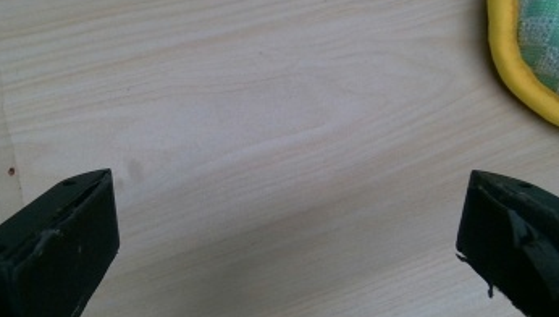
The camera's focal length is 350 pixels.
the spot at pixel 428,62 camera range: 180mm
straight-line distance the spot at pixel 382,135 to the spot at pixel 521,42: 75mm
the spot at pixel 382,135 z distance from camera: 166mm
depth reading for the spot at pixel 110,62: 160mm
